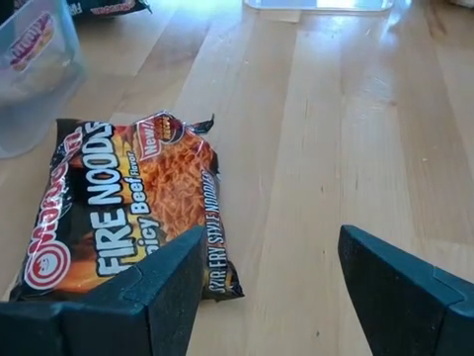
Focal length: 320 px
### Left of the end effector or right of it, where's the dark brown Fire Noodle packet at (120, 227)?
left

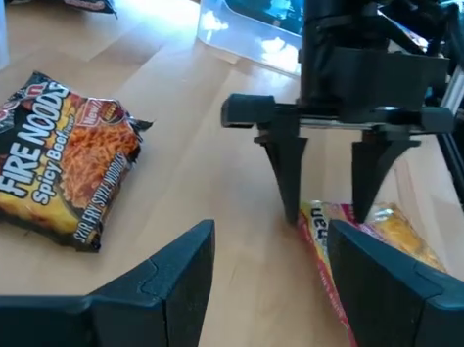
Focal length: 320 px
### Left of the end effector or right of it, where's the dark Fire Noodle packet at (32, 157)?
left

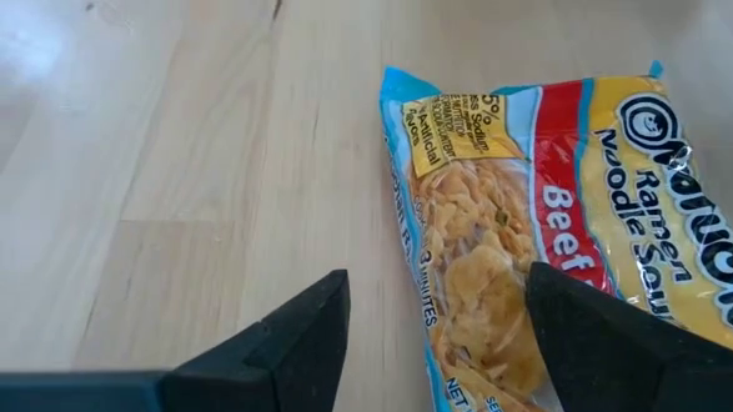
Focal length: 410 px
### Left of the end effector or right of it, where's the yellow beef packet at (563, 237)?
right

